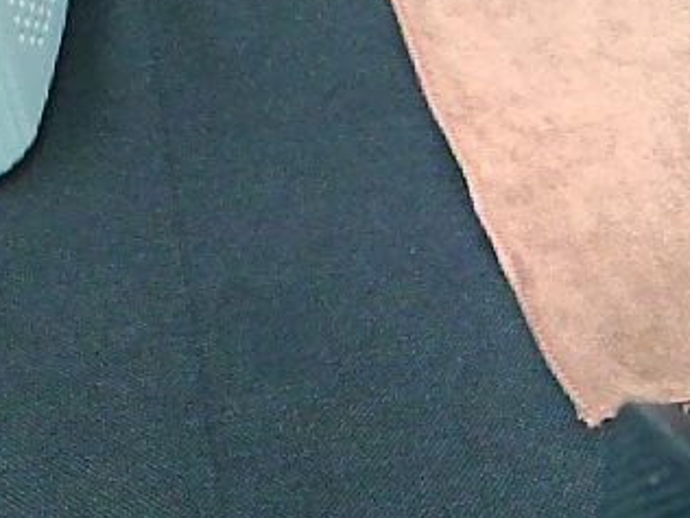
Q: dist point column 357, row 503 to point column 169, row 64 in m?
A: approx 0.238 metres
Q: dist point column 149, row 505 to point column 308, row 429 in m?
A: approx 0.062 metres
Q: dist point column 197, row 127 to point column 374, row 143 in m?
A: approx 0.080 metres
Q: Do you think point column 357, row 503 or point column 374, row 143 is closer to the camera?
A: Point column 357, row 503 is nearer the lens.
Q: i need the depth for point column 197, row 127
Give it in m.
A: The camera is 0.483 metres from point column 197, row 127.
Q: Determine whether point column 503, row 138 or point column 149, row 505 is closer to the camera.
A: Point column 149, row 505, by the look of it.
